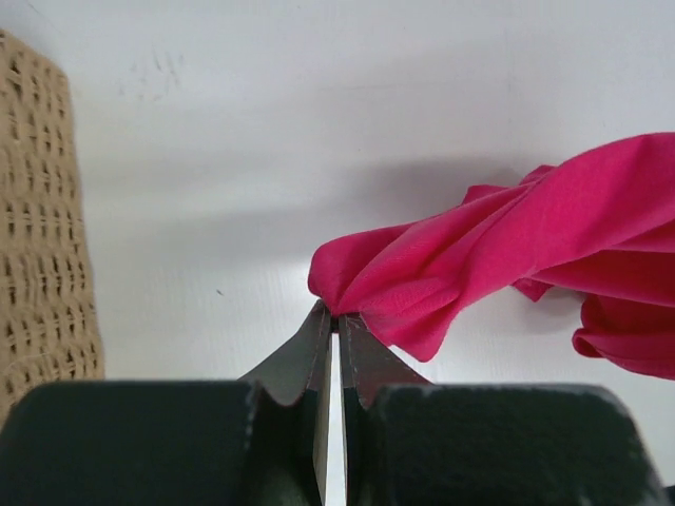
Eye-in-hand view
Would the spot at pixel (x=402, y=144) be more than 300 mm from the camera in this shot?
yes
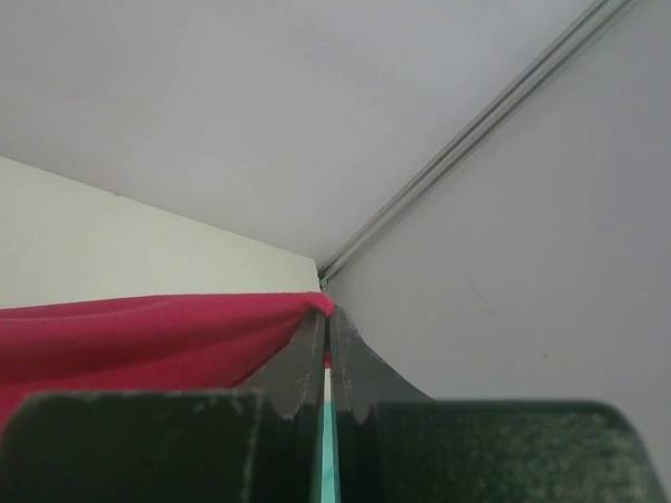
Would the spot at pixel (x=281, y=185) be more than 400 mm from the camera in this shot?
yes
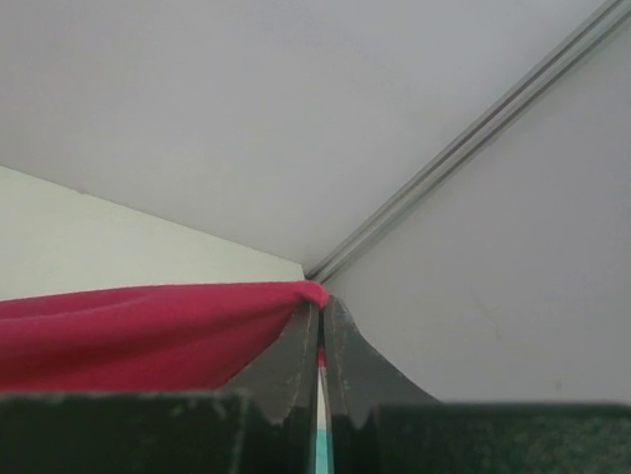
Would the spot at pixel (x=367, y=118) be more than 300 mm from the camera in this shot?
yes
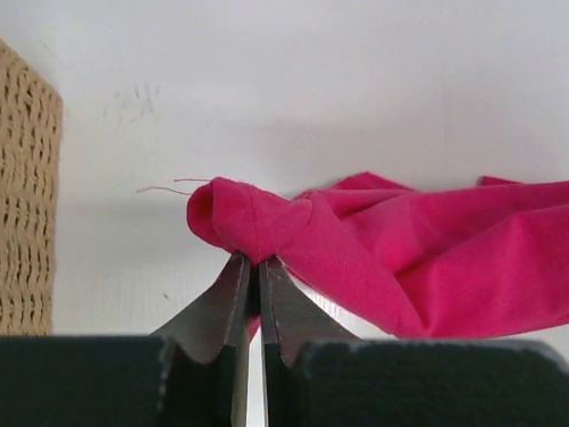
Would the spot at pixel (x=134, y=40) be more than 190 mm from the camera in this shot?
yes
